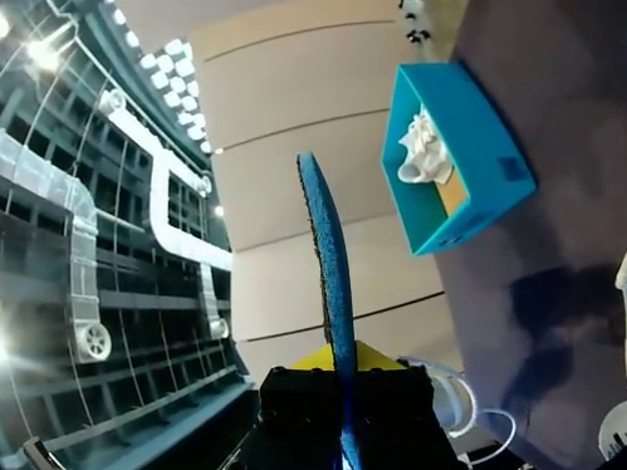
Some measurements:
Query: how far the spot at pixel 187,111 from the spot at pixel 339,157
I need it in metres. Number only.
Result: 5.40
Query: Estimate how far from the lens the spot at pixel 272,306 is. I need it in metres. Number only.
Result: 1.68
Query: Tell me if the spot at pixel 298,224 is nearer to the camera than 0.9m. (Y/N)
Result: N.
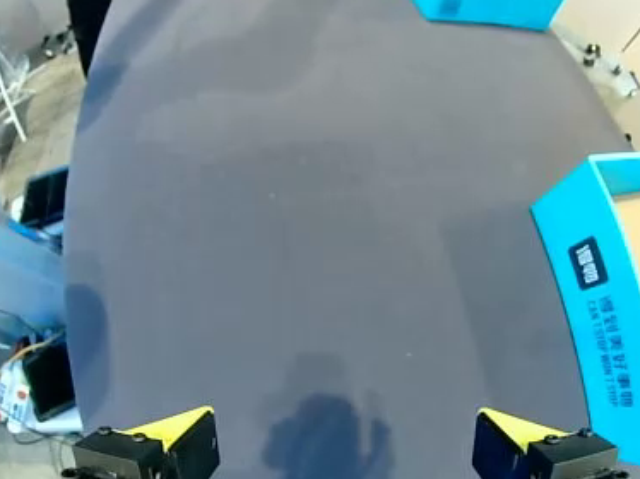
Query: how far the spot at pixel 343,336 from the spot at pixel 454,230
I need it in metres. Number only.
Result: 0.19
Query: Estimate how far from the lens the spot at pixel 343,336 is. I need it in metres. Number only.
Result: 0.38
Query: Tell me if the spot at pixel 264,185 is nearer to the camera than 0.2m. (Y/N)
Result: N.
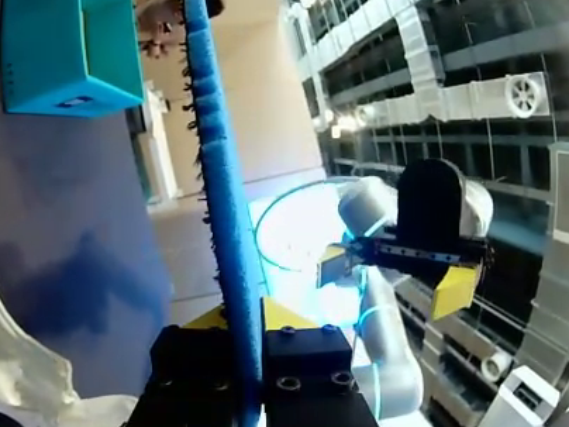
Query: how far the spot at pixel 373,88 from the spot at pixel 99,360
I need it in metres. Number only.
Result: 6.66
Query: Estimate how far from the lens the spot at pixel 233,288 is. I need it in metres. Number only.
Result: 0.07
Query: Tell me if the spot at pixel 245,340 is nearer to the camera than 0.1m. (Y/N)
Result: Y.
